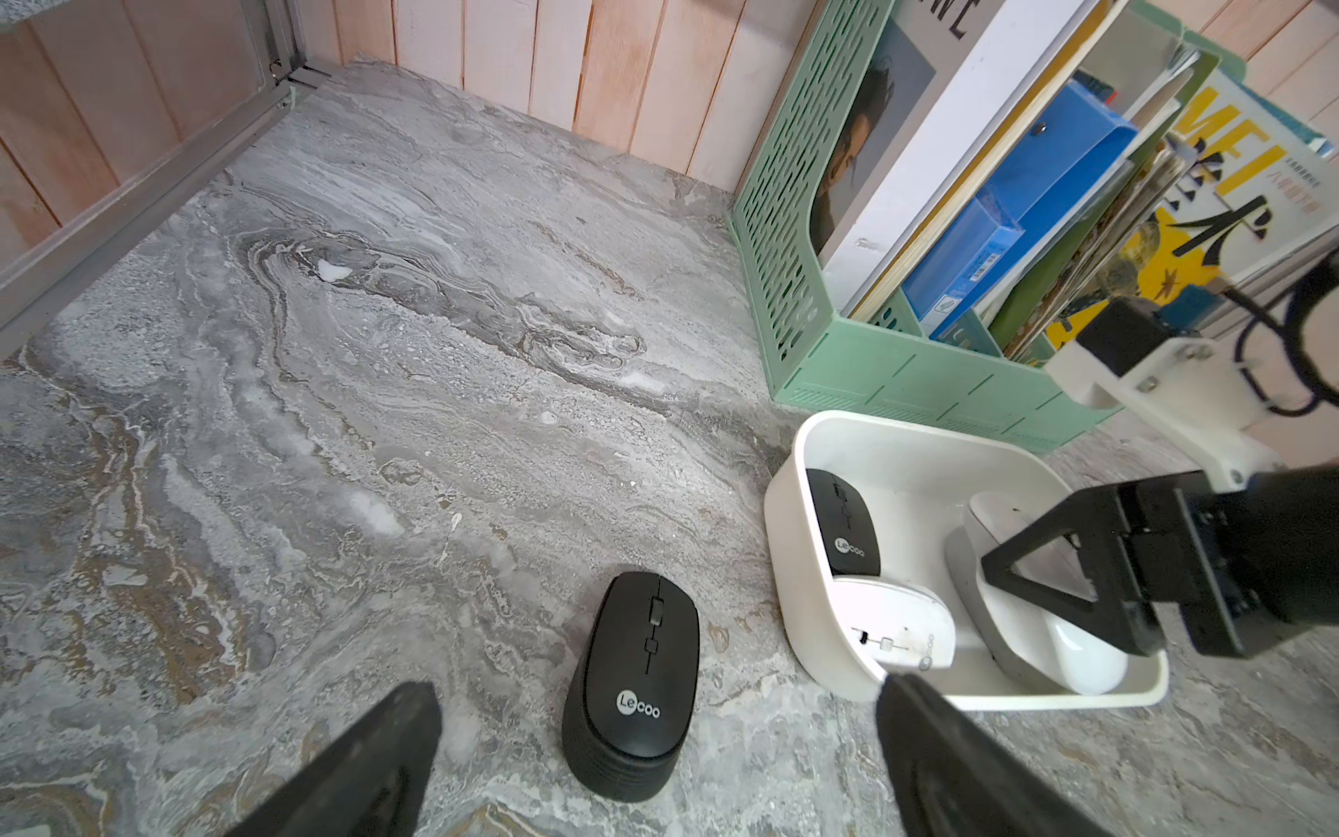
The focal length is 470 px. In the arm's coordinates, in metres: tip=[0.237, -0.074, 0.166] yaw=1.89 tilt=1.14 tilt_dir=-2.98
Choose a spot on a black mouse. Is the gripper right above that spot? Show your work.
Black mouse: at (634, 681)
Going straight down, the gripper lands at: (553, 756)
Gap right in the picture ≈ 0.029 m
Gap up in the picture ≈ 0.025 m
Picture right, in the arm's axes = (cos(yaw), sin(yaw)) = (cos(1.89), sin(1.89)) = (-0.314, 0.949)
Picture up, in the arm's axes = (-sin(yaw), cos(yaw)) = (-0.949, -0.314)
Move = gap right · picture right + gap up · picture up = 0.029 · (-0.314, 0.949) + 0.025 · (-0.949, -0.314) = (-0.033, 0.020) m
Goal = tip + move = (0.237, -0.074) + (-0.033, 0.020) = (0.204, -0.054) m
Distance to move = √((-0.033)² + 0.020²) = 0.039 m
Lined up (within 0.02 m)? 0.039 ≥ 0.02, so no
